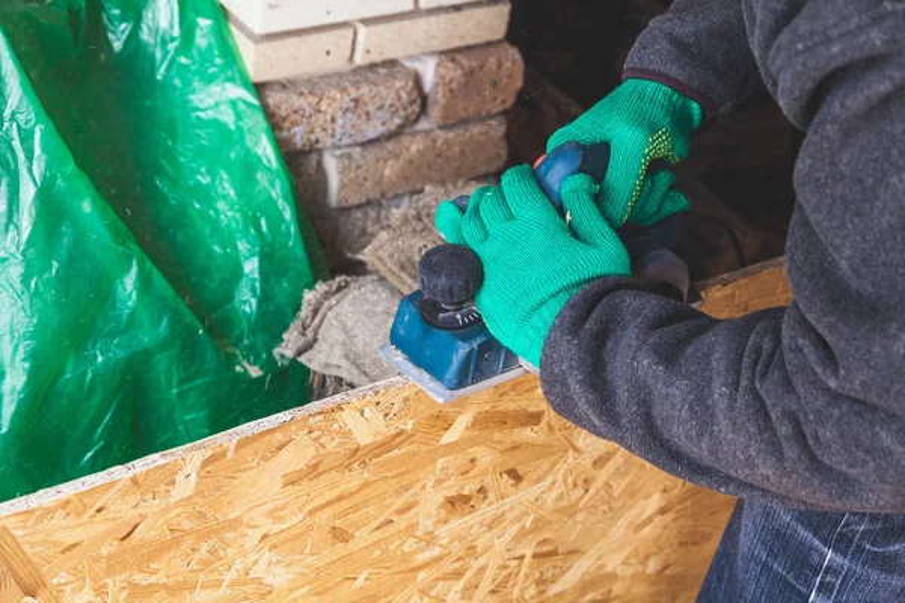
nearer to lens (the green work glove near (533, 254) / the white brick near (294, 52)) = the green work glove
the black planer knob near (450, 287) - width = 0.05 metres
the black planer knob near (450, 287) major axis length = 0.07 metres
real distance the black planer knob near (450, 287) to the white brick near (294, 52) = 0.47 metres
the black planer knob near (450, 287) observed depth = 1.25 metres
